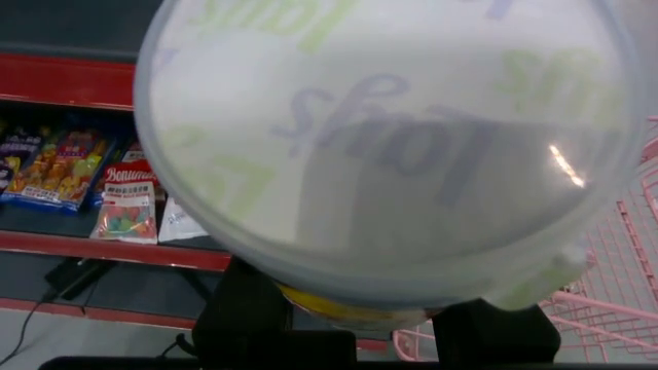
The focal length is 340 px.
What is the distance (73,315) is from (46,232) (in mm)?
495

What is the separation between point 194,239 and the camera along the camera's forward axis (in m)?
0.646

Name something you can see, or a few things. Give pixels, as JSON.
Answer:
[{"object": "clear-lidded can", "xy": [390, 134]}]

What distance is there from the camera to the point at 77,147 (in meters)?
0.720

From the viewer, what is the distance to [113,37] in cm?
30.3

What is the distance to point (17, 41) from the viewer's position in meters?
0.296

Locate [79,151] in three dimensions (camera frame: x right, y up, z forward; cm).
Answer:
(-52.5, 7.7, 71.6)

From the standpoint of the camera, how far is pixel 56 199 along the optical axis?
65.7cm

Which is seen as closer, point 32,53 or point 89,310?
point 32,53

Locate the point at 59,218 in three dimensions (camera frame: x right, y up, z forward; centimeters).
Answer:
(-52.6, -6.1, 66.3)

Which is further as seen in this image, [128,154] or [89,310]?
[89,310]

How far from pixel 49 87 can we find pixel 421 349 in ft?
3.161

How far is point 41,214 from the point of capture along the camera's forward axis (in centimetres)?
66.6

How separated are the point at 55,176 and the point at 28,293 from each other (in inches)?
20.97

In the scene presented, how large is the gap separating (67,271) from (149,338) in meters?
0.307

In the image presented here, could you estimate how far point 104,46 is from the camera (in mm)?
294

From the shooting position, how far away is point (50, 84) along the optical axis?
29.9 centimetres

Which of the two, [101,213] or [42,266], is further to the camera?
[42,266]
